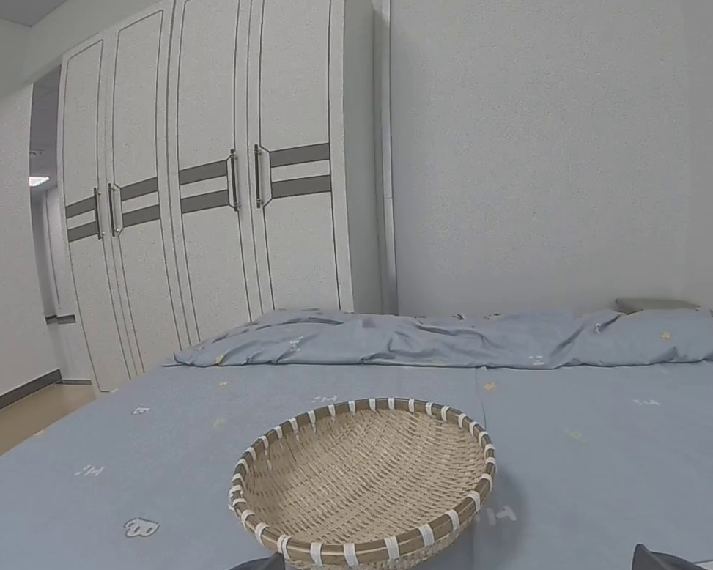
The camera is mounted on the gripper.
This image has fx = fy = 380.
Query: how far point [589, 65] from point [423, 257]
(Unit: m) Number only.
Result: 1.29
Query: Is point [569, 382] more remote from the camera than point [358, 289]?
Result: No
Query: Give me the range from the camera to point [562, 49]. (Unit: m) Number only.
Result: 1.60
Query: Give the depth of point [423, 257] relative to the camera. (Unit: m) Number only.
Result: 1.90
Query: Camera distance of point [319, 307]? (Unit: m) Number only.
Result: 1.53
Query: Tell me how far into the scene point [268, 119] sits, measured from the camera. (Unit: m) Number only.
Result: 1.50
